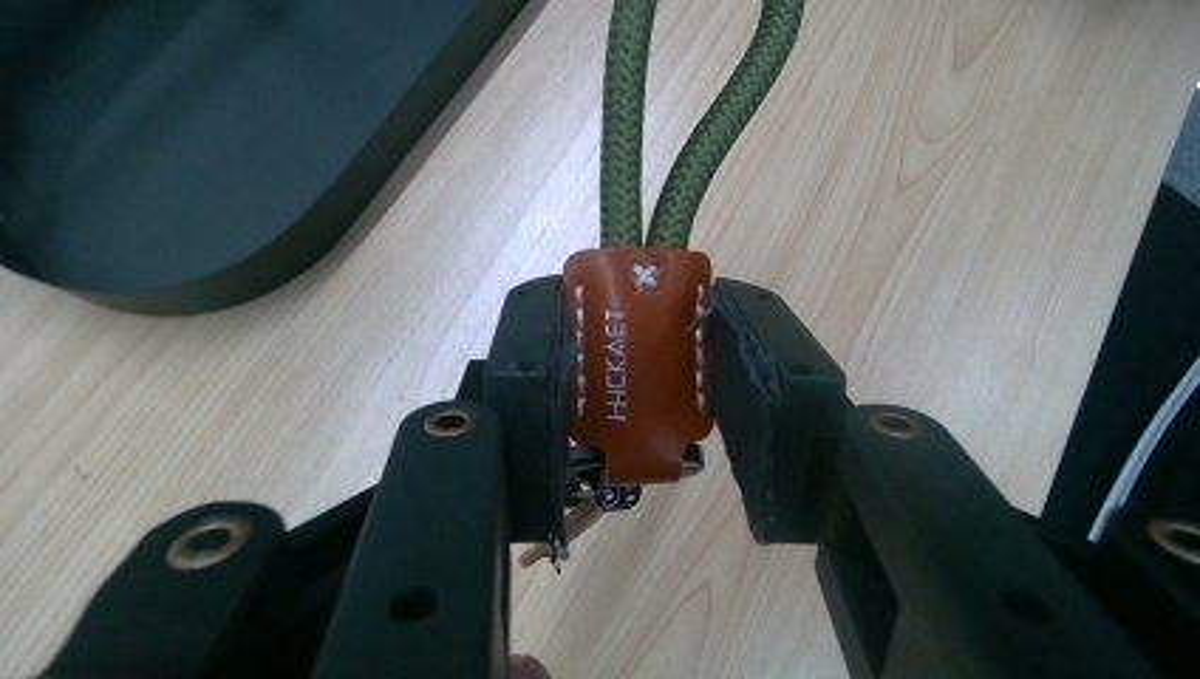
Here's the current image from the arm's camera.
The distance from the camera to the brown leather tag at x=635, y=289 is 9.0 cm.
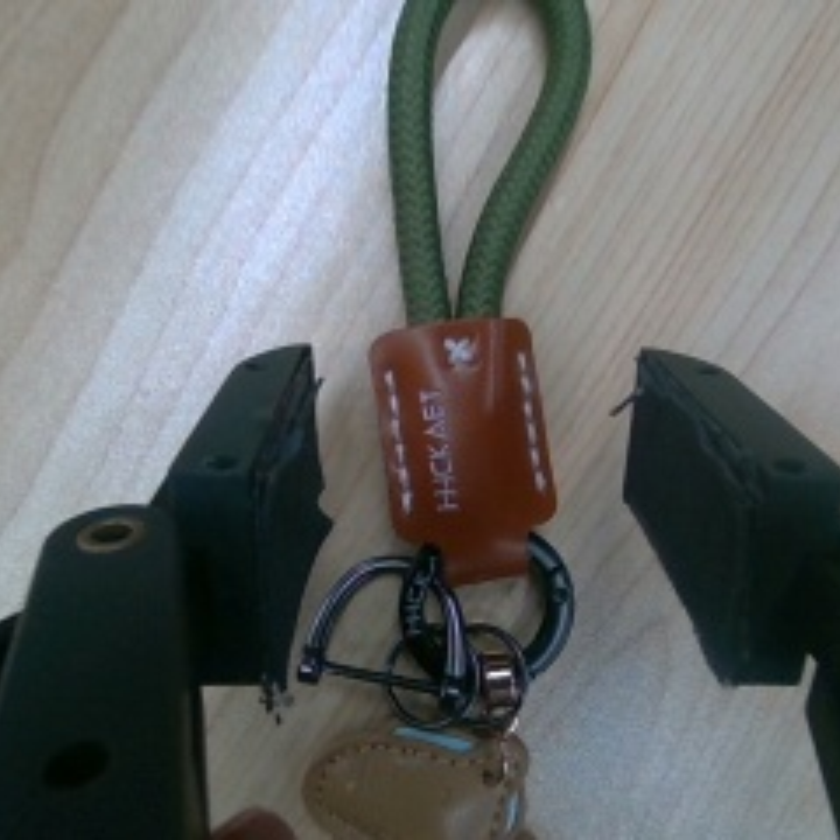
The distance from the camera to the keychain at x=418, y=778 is 11.9 cm.
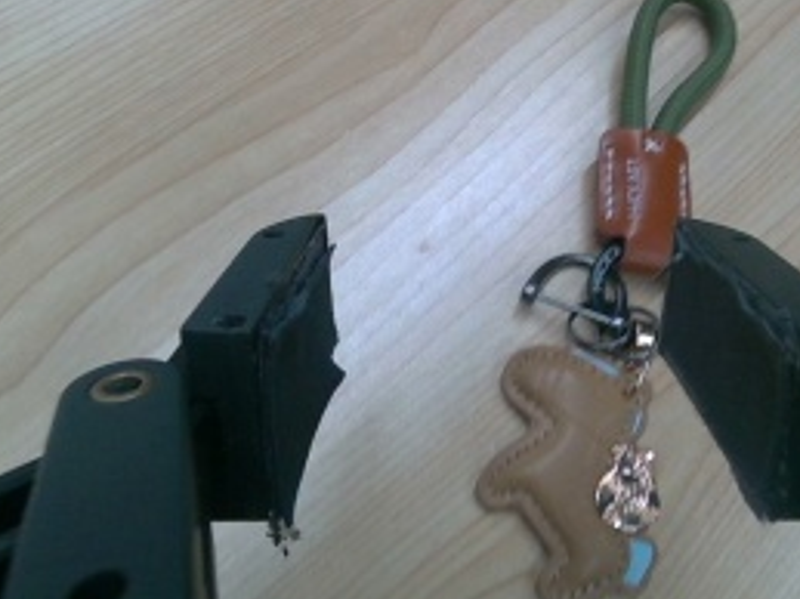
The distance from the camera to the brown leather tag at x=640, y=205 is 17.2 cm.
